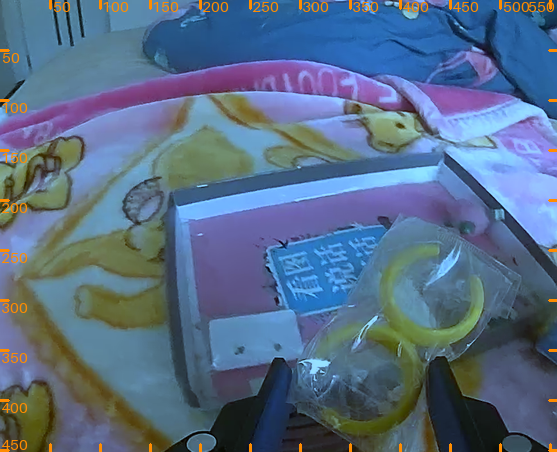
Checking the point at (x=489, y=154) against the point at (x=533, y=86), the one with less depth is the point at (x=489, y=154).
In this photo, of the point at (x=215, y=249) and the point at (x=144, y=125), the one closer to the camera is the point at (x=215, y=249).
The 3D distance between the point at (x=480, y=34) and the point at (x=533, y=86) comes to 141 mm.
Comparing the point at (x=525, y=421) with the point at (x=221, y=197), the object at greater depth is the point at (x=221, y=197).
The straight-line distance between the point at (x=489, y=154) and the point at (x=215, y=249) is 373 mm.
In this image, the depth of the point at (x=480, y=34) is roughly 597 mm.
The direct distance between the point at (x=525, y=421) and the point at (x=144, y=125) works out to 576 mm.
